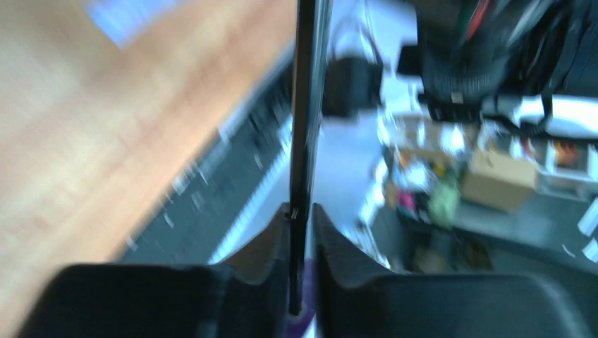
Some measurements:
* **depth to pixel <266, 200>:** 0.483 m
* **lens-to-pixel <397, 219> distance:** 3.922 m
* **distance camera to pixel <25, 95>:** 0.226 m
